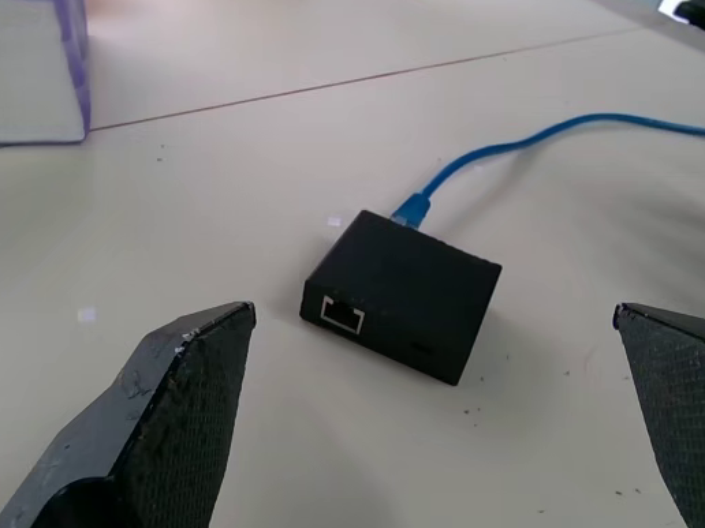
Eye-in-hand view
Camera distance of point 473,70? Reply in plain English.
The distance from the camera to point 473,70 is 37.4 centimeters.

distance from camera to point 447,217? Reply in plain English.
Point 447,217 sits 23.2 centimeters from the camera.

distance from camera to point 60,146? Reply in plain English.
From the lens, point 60,146 is about 22.5 centimeters away.

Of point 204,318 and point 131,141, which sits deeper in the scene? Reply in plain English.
Between point 204,318 and point 131,141, the greater distance from the camera belongs to point 131,141.

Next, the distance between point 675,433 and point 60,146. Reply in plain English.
distance from point 675,433 to point 60,146 is roughly 23.5 centimeters

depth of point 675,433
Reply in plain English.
Judging by eye, point 675,433 is 7.8 centimeters from the camera.

